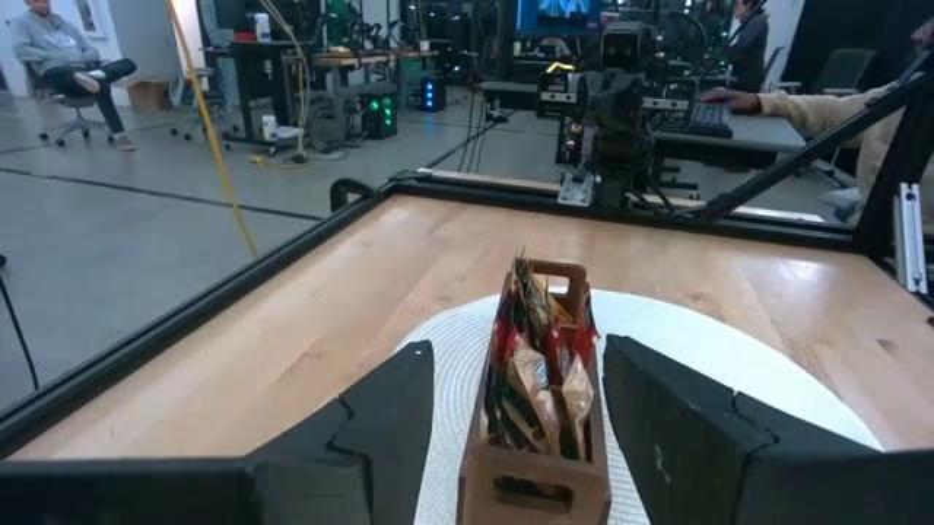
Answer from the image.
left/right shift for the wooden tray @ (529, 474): Right 1.9 centimeters
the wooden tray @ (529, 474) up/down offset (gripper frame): Down 12.3 centimeters
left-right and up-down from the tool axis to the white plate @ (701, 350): Right 19.9 centimeters; down 16.3 centimeters
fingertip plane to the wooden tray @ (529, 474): 9.0 centimeters
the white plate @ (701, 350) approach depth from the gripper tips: 28.1 centimeters
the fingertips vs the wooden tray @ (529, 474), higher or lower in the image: Higher
